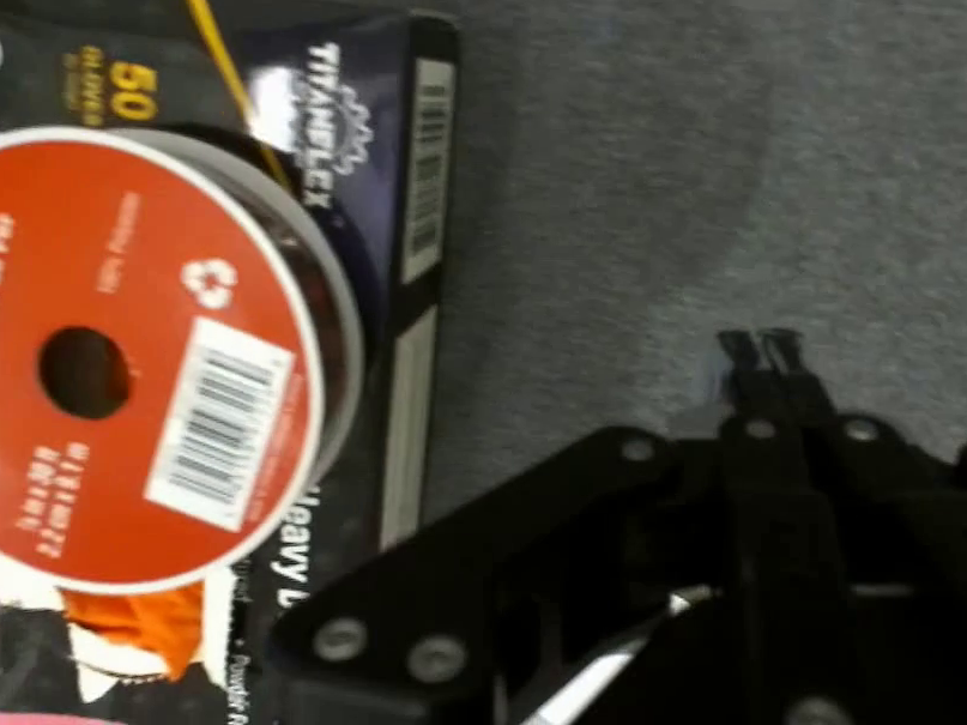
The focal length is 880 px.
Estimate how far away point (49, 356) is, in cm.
17.7
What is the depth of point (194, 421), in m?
0.176
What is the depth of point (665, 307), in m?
0.267
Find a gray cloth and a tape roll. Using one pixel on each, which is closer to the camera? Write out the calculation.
Gray cloth: at (929, 109), depth ≈ 24.8 cm
Tape roll: at (104, 333), depth ≈ 17.4 cm
Comparison: 17.4 < 24.8
Answer: tape roll
